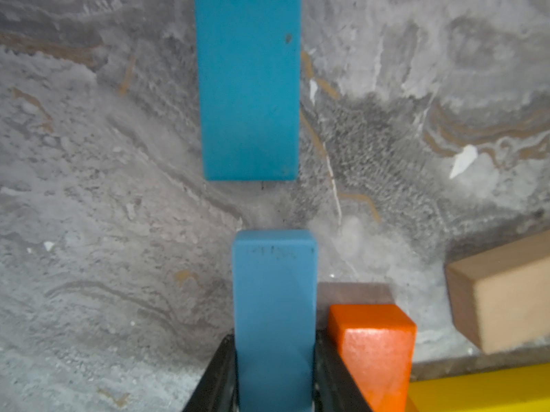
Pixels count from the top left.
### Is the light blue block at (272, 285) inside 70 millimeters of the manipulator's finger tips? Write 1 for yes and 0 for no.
1

